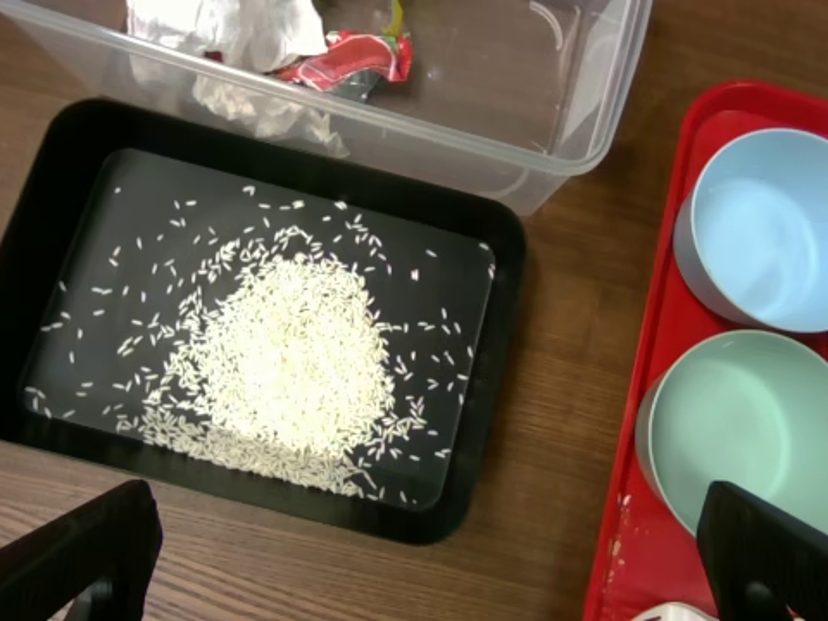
**Distance from the jaw tips to the bowl seen at x=784, y=225 along the approach axis? (Unit: centimeters) Answer in a sentence.**
It's 27.9 centimeters.

**Would you need to slide right to line up with the bowl seen at x=784, y=225?**
Yes.

